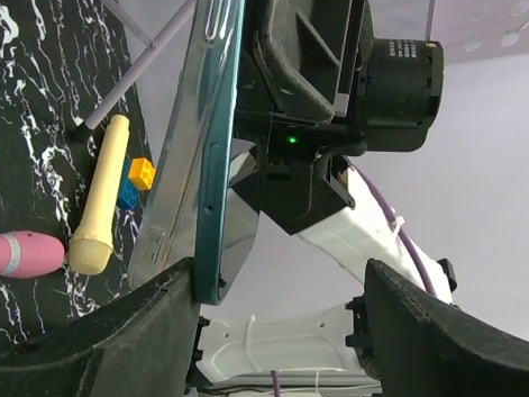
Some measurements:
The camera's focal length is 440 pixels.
(1) What about the phone @ <189, 194>, within 2 centimetres of the jaw tips? (Y/N)
Solution: N
